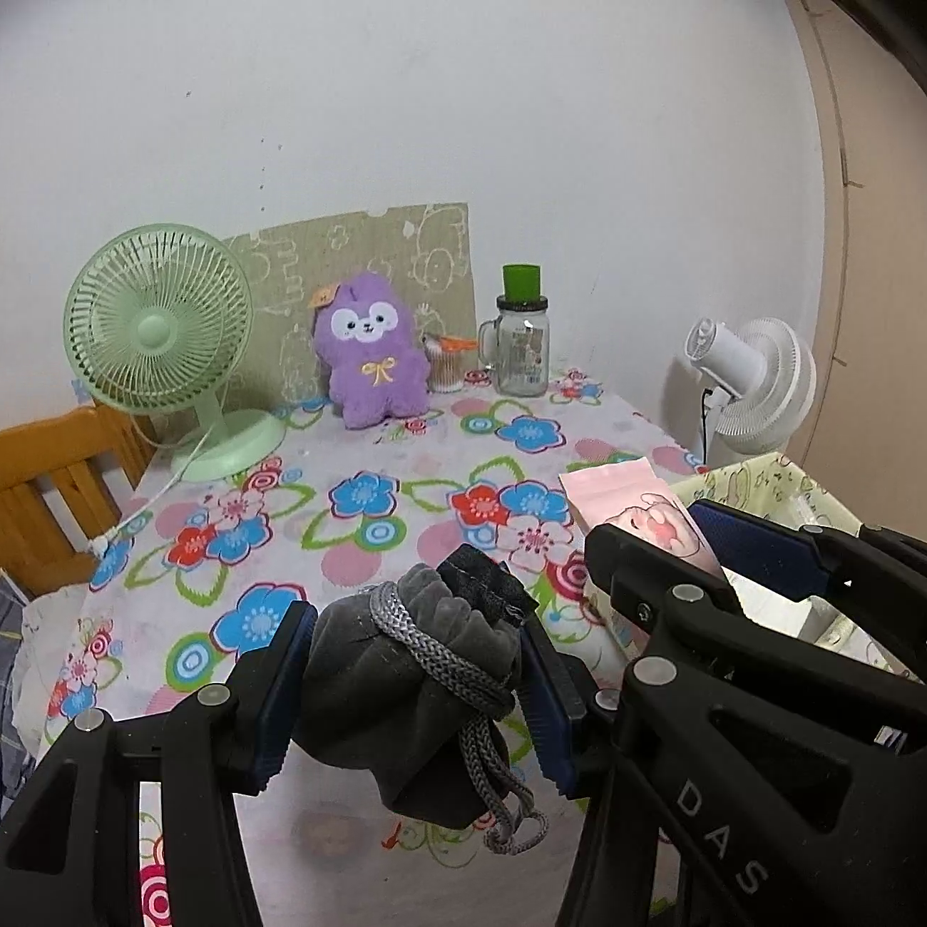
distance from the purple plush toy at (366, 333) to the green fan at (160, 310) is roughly 27.2 cm
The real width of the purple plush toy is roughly 12.2 cm.
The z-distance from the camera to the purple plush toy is 55.0 cm.
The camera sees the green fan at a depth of 35.9 cm.
